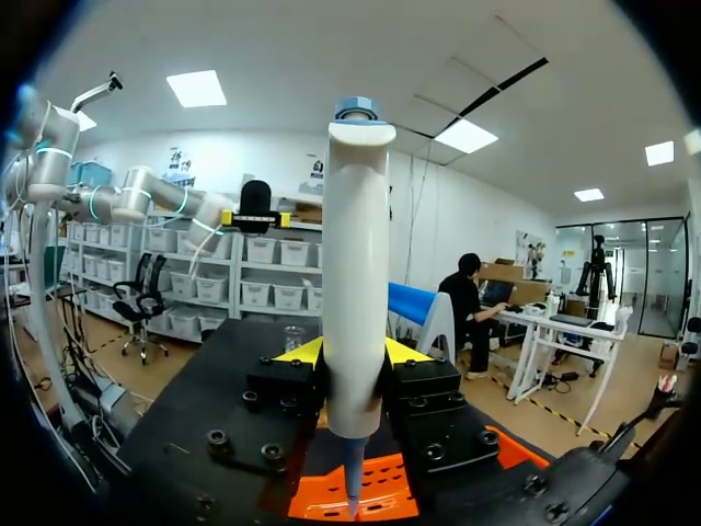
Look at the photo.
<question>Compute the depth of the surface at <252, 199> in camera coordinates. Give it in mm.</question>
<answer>431 mm</answer>
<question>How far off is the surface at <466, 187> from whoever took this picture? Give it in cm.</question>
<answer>332.8 cm</answer>
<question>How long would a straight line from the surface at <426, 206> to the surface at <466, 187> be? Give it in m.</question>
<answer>0.908 m</answer>
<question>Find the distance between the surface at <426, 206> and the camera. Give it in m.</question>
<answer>3.114 m</answer>
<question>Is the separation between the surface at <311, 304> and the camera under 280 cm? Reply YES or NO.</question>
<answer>YES</answer>
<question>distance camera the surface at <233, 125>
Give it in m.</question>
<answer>2.327 m</answer>
